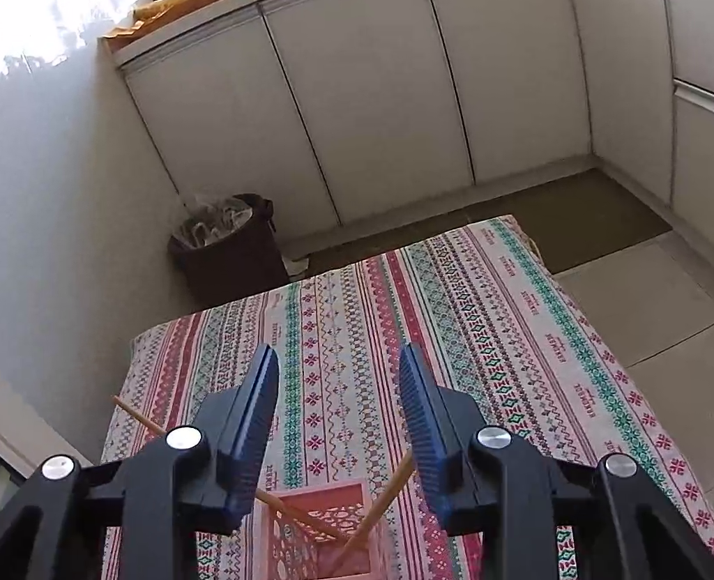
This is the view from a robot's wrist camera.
I'd like the distance from the camera to the table at [487, 321]. 46.8 centimetres.
Any idea how far the point at [19, 256] is from the point at [187, 376]? 32.5 centimetres.
In this picture, how far from the camera is the point at [187, 376]? 53.3 centimetres.
delta depth the point at [339, 61] vs the point at [29, 349]? 44.9 centimetres.
How far are the point at [339, 61] and the table at [487, 321] from each other? 76.5 centimetres.
